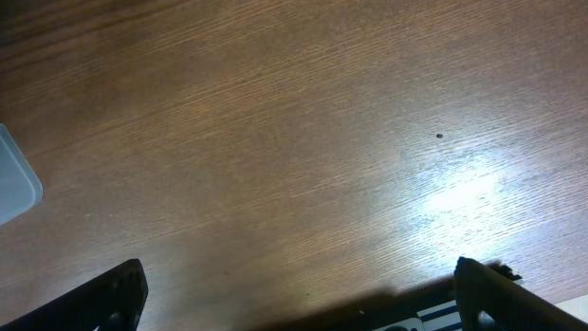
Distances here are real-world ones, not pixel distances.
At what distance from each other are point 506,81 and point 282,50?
0.631ft

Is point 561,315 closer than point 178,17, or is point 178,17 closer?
point 561,315

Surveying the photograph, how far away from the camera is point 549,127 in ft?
0.884

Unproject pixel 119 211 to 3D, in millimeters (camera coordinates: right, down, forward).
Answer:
(-156, 41, 275)

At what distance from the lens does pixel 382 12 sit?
0.807ft

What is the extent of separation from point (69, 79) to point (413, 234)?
12.90 inches

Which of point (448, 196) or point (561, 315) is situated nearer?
point (561, 315)

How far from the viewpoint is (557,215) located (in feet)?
0.943

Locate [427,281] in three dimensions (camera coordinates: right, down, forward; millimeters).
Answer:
(130, 112, 298)

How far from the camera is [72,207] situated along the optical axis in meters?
0.273

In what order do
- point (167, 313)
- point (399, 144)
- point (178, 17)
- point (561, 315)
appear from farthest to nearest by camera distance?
1. point (167, 313)
2. point (399, 144)
3. point (178, 17)
4. point (561, 315)

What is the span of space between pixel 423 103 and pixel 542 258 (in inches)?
7.71

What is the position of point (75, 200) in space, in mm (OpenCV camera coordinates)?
(-195, 31, 272)

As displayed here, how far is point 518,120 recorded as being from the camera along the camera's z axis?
0.877 feet

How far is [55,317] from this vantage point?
0.062 metres

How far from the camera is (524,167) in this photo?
0.907 ft

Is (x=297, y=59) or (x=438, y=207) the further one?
(x=438, y=207)

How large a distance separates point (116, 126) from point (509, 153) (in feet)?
1.132

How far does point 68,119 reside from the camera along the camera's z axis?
0.257 metres

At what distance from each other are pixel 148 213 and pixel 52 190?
8.5 centimetres

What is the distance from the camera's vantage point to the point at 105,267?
0.938 ft

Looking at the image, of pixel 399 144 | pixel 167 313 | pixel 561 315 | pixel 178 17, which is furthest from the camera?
pixel 167 313

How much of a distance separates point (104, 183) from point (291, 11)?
217mm
